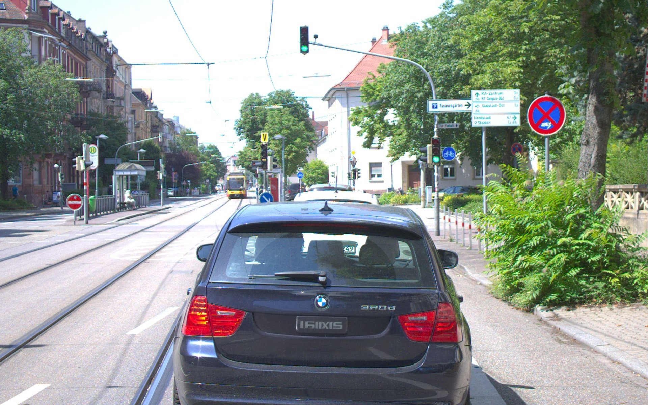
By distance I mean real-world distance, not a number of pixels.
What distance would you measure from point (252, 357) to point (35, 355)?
5.02m

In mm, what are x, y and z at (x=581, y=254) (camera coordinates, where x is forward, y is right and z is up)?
(15174, 3410, -728)

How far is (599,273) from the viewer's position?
15.1 meters

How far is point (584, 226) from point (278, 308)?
33.4 feet

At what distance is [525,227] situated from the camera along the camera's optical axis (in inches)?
635

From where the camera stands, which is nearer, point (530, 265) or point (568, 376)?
point (568, 376)

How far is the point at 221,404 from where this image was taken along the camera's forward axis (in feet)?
19.8

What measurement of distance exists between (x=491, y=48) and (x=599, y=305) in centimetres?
3026

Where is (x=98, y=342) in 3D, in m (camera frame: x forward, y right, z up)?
(11.46, -2.21, -1.42)

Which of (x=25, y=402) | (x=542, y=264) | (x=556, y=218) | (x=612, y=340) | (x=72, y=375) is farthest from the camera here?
(x=556, y=218)

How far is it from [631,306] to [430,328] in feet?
29.5

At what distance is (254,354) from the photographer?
20.2ft

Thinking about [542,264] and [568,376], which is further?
[542,264]

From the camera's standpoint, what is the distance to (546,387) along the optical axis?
929 cm

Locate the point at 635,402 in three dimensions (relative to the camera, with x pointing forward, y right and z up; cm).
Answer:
(864, 234, -152)

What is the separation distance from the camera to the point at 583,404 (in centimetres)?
857

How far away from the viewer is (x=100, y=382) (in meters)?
9.08

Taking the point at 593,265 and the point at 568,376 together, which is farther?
the point at 593,265

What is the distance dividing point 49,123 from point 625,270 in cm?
6842

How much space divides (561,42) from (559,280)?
27.9 metres

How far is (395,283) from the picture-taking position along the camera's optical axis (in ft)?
20.7

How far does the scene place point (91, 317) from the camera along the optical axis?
1351cm

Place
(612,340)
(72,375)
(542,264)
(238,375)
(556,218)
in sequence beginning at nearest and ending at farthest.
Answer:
(238,375) < (72,375) < (612,340) < (542,264) < (556,218)
